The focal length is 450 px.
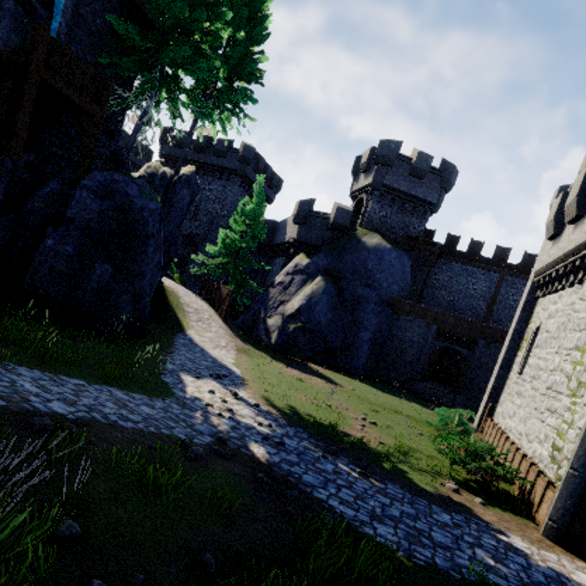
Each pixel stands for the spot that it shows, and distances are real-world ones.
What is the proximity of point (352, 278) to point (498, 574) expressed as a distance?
26.1 meters

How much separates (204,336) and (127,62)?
12928 millimetres

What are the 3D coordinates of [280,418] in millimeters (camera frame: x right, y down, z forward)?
(-405, 3930, 13634)

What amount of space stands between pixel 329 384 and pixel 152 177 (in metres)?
14.0

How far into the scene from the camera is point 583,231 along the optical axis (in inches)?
671

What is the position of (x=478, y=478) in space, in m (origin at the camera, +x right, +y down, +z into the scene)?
(5.89, 5.97, 14.24)

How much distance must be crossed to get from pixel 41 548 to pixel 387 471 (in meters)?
9.91

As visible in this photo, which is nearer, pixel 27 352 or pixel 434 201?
pixel 27 352

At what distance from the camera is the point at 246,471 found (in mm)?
8554

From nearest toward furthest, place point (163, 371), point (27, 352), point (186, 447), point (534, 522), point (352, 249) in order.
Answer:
point (186, 447)
point (27, 352)
point (534, 522)
point (163, 371)
point (352, 249)

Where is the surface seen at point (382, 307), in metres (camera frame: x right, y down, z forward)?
(6.27, 1.17, 32.42)

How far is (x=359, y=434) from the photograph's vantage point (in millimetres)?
14787

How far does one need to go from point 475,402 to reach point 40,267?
88.8 ft

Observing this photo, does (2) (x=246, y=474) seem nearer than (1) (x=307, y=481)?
Yes

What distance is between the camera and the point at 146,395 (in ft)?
36.8

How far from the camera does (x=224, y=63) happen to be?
24970 millimetres

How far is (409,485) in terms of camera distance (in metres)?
11.3

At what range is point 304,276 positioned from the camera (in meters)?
33.9

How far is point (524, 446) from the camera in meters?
15.7

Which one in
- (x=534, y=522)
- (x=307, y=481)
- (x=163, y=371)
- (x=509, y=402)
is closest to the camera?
(x=307, y=481)

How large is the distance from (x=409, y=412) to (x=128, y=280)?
569 inches

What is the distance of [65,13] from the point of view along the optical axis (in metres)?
17.8

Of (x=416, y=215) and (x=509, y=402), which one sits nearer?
(x=509, y=402)
